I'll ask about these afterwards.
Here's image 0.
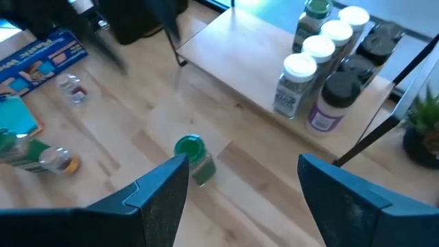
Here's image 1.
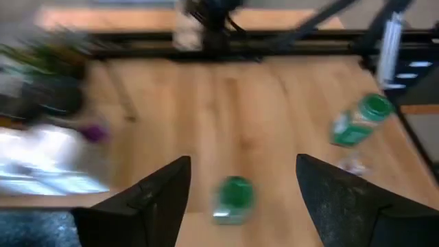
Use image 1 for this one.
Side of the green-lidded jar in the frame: right.
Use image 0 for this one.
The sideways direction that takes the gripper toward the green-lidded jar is left.
